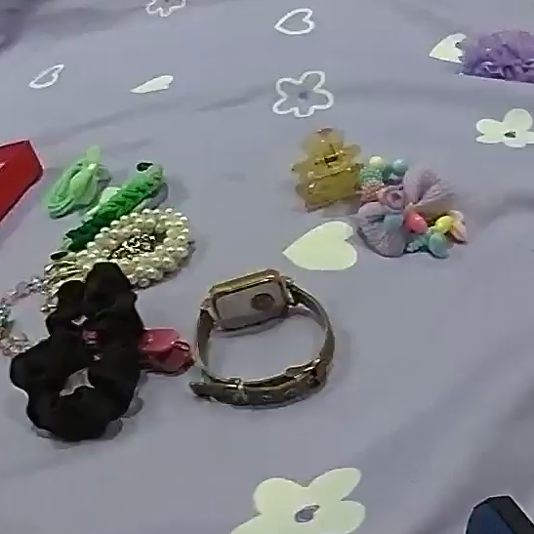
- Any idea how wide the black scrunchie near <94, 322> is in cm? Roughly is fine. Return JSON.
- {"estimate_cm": 7}
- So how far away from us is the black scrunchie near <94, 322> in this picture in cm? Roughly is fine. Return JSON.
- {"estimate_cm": 26}
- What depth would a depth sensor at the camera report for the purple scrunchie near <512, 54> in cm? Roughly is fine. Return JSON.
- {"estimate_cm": 33}
